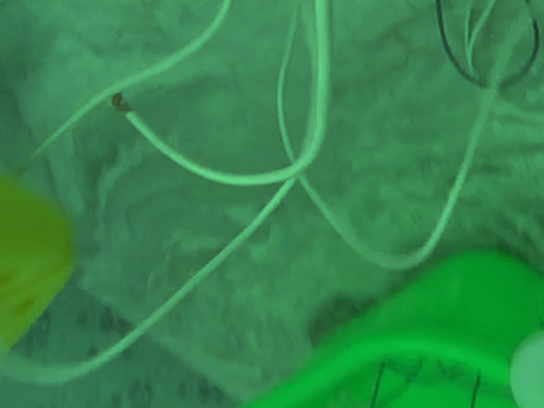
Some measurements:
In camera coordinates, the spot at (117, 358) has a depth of 698mm.
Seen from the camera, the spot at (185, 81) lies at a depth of 405mm.
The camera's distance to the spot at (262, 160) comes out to 421mm.
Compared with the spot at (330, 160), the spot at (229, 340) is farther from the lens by 191mm.
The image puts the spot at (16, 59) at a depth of 460mm.
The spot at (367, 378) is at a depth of 520mm.
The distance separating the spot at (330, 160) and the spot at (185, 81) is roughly 95mm.
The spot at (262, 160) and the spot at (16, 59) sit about 176mm from each other.
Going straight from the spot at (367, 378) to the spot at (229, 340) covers 123mm.
